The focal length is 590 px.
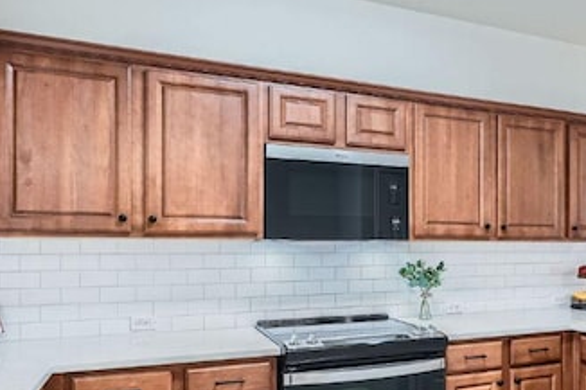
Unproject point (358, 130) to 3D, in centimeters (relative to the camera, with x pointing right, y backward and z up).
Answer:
(36, -315, 34)

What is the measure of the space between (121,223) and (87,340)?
0.59 meters

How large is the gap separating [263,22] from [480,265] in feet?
6.53

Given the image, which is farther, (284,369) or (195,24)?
(195,24)

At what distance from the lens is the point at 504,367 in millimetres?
2992

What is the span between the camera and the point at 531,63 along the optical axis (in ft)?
13.1

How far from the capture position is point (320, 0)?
353 cm

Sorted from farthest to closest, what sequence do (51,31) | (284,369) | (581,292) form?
(581,292) → (51,31) → (284,369)

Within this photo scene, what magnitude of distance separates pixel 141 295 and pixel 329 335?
0.97 meters

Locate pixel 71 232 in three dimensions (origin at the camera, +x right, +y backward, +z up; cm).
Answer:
(-94, -276, -17)

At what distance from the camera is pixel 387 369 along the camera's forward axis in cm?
271

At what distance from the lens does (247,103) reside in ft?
9.79

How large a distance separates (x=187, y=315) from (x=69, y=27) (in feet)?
4.97

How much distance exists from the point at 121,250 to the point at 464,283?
2.04 meters

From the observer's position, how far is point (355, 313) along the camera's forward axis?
3.40m

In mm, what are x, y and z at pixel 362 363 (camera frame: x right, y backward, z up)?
(323, -2675, -787)

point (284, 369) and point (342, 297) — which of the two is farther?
point (342, 297)

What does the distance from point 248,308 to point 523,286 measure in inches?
74.3

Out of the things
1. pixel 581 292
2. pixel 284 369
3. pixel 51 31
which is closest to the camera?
pixel 284 369

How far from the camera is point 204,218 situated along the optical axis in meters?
2.90

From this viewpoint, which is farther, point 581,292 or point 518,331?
point 581,292

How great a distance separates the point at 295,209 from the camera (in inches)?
117

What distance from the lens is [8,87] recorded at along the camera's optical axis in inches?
108
